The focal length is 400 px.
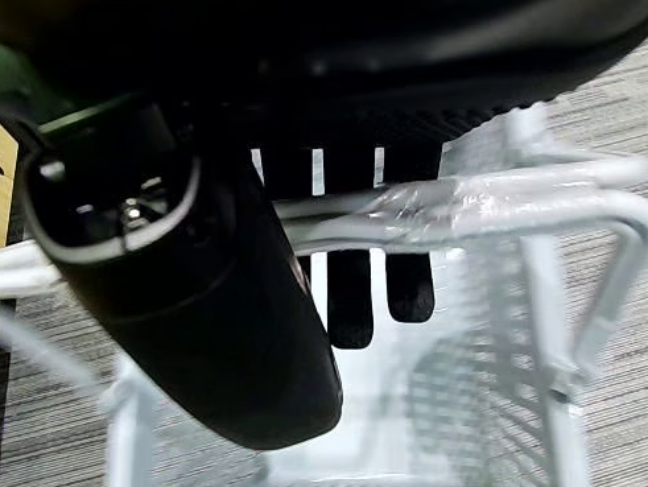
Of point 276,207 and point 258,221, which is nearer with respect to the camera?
point 258,221

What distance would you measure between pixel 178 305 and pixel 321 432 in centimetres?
6.5

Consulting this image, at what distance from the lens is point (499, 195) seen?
0.096 meters

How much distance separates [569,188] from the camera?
0.323 feet

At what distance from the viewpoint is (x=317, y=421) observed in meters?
0.101

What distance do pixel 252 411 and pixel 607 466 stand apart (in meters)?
0.648

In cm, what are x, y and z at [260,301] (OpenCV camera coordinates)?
(-1.1, 1.0, 7.0)

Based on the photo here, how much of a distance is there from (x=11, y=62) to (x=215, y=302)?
0.041 m

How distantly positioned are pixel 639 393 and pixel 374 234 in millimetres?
683

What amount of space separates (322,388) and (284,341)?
0.084 feet

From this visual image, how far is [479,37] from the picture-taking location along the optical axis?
0.051m

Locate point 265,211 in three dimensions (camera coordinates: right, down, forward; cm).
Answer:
(-1.0, -0.5, 6.9)

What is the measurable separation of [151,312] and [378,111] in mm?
46

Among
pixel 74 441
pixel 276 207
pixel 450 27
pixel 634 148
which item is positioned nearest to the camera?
pixel 450 27

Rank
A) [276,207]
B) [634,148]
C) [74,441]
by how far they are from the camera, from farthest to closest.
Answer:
[634,148]
[74,441]
[276,207]

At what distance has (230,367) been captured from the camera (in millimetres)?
74

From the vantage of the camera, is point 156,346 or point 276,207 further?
point 276,207

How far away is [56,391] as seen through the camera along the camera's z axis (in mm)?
644

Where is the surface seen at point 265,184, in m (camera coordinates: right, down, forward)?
(-0.015, -0.016, 0.106)

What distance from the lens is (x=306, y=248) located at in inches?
3.95

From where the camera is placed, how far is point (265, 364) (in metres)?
0.079

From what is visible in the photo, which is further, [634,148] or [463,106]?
[634,148]

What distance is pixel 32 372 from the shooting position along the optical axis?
2.173 feet
